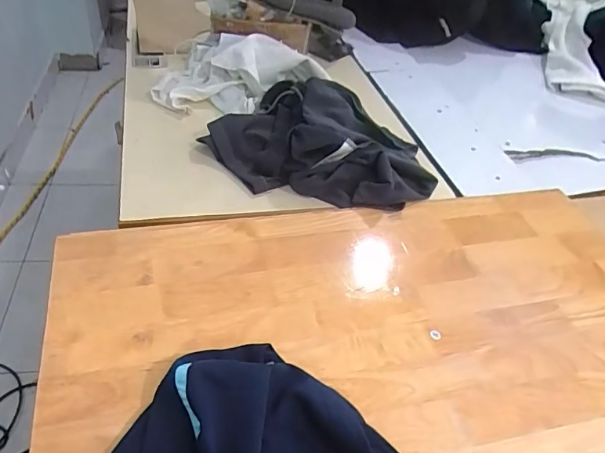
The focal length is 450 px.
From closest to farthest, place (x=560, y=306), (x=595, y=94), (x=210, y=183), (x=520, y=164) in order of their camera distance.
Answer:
(x=560, y=306) → (x=210, y=183) → (x=520, y=164) → (x=595, y=94)

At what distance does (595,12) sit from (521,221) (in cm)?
81.3

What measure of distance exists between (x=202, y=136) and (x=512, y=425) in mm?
591

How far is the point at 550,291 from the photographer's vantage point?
64.3 centimetres

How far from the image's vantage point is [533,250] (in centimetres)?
70.0

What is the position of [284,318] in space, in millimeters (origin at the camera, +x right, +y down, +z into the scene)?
(-22, 110, 538)

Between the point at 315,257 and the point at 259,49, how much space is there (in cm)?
50.4

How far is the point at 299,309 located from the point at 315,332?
0.034 metres

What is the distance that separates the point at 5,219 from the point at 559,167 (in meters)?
1.586

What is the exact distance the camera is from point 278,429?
42.6cm

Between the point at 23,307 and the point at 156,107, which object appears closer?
the point at 156,107

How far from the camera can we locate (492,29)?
136.9cm

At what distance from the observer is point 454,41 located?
50.62 inches

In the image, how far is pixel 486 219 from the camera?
2.421 ft

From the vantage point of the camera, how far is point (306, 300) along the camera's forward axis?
0.563 meters

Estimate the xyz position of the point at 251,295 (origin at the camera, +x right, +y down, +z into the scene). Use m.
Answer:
(-0.063, 0.085, 0.554)

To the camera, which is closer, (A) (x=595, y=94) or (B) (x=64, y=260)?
(B) (x=64, y=260)

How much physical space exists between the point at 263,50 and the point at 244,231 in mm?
458

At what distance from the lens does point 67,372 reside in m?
0.447

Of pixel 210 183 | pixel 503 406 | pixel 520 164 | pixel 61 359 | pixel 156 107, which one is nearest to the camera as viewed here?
pixel 61 359

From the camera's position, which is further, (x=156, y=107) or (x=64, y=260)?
(x=156, y=107)

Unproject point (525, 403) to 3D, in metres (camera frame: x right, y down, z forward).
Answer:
(0.240, 0.193, 0.520)

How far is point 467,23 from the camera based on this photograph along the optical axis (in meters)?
1.300
